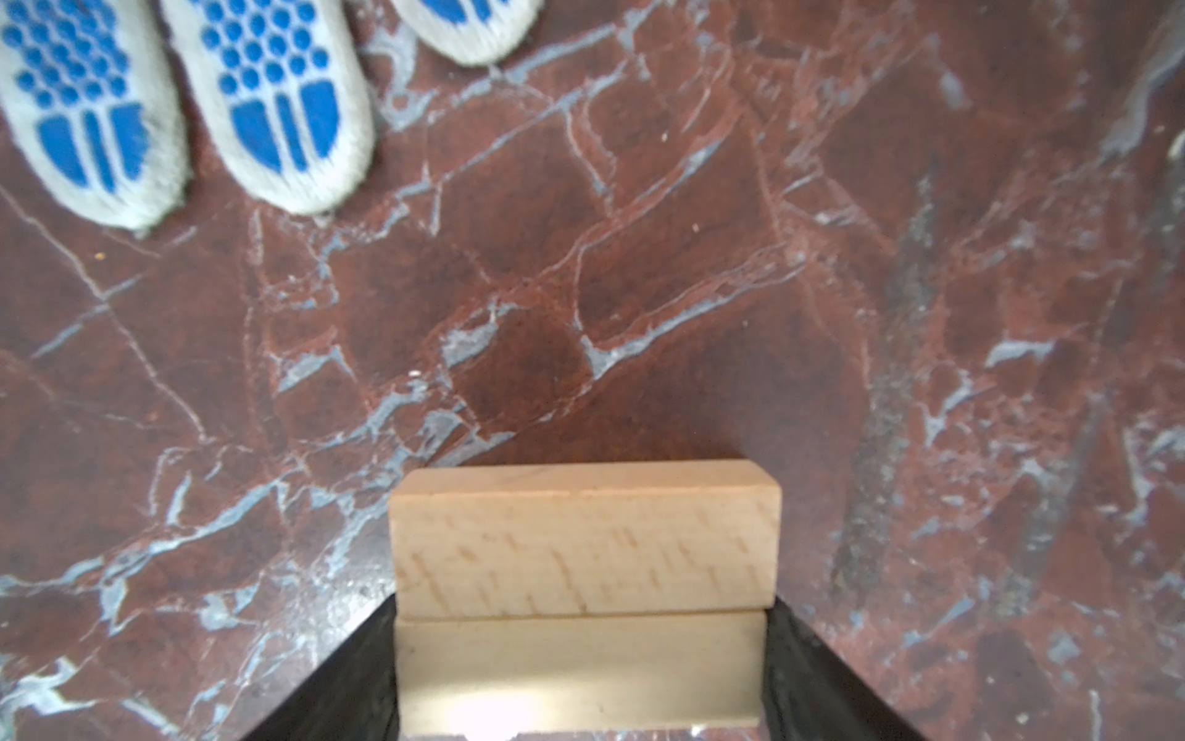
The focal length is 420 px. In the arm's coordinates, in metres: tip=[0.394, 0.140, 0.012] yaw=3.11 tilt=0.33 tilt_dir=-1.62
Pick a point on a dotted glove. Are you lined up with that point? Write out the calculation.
Dotted glove: at (275, 116)
Where the gripper would land: (572, 613)
Gap right in the image ≈ -0.053 m
Gap up in the image ≈ 0.096 m
Image right, in the arm's axes = (cos(yaw), sin(yaw)) = (cos(3.11), sin(3.11)) = (-1.000, 0.032)
Image up, in the arm's axes = (-sin(yaw), cos(yaw)) = (-0.032, -1.000)
Move = gap right × image right + gap up × image up = -0.053 × (-1.000, 0.032) + 0.096 × (-0.032, -1.000) = (0.050, -0.098) m
Goal = tip + move = (0.394, 0.140) + (0.050, -0.098) = (0.444, 0.042) m
Distance to move = √(0.050² + (-0.098)²) = 0.110 m
Lined up (within 0.02 m)? 0.110 ≥ 0.02, so no
